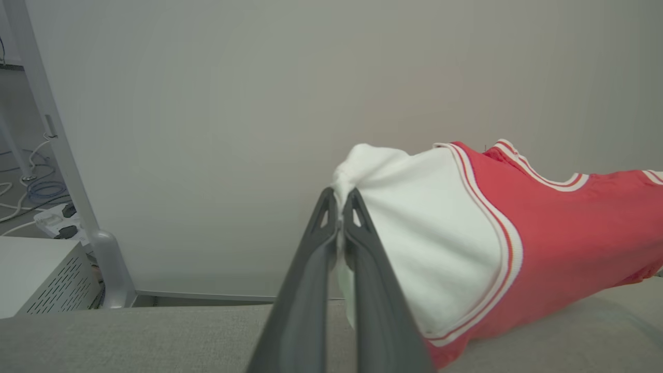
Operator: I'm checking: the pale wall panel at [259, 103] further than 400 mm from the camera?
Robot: No
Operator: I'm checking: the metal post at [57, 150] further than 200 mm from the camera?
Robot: Yes
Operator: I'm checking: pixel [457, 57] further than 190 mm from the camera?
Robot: Yes
